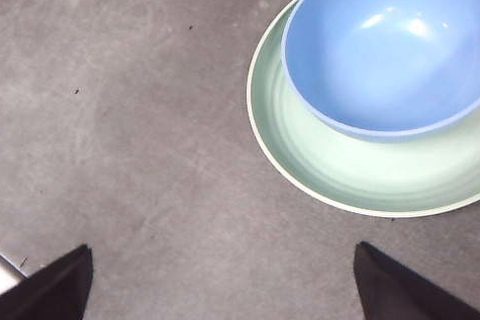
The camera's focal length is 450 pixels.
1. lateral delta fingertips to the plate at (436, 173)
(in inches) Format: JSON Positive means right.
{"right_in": 5.4}
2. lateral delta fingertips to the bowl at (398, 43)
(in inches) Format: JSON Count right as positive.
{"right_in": 5.2}
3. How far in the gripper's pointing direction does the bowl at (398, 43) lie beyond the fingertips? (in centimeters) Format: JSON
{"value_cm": 24.4}
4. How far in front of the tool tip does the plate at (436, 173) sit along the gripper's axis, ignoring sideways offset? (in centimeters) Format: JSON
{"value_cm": 16.8}
